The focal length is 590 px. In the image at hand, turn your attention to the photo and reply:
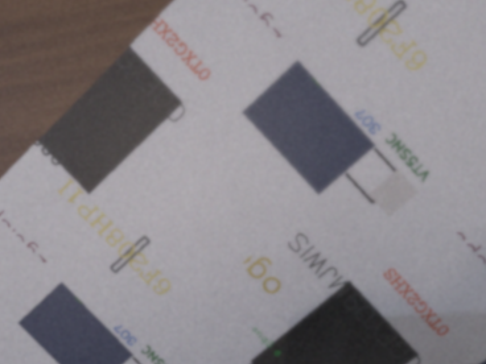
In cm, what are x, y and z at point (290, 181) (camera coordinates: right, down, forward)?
(1.0, 0.0, 11.7)

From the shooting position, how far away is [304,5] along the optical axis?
4.25 inches

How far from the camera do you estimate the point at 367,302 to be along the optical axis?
0.120 metres

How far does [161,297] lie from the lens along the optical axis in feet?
0.427

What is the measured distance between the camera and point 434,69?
10.5 cm

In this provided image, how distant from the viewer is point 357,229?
0.383 ft

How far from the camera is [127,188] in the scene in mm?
125

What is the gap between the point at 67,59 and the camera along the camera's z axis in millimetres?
121

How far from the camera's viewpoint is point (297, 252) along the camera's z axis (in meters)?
0.121

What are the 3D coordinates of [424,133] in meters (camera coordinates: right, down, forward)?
(0.035, -0.009, 0.109)

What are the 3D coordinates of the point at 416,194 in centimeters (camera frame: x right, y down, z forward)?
(3.4, 0.3, 11.2)

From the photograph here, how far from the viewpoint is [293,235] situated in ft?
0.394
